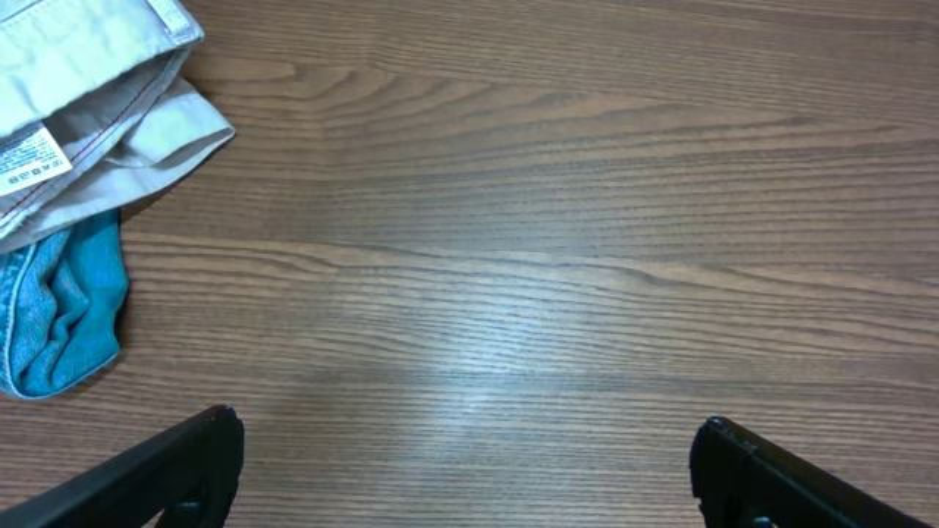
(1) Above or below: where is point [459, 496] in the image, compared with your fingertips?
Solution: Below.
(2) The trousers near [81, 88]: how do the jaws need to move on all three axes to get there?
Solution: 17.6 centimeters left, then 5.0 centimeters up, then 15.5 centimeters forward.
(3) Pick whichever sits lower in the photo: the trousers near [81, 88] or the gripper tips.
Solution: The gripper tips.
